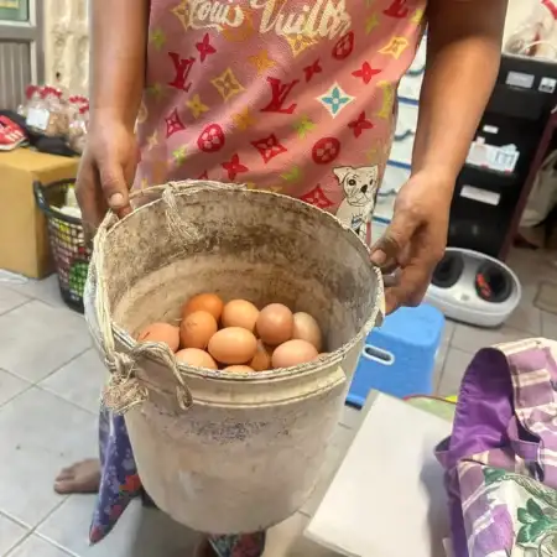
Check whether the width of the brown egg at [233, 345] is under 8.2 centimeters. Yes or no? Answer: Yes
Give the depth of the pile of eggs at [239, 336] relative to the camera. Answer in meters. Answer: Somewhere near 1.069 meters.
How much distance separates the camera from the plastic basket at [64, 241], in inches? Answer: It's 78.5 inches away.
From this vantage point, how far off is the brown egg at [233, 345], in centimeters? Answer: I'd estimate 106.7 centimeters.
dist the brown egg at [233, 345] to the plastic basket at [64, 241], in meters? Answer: About 1.020 meters, straight-line.
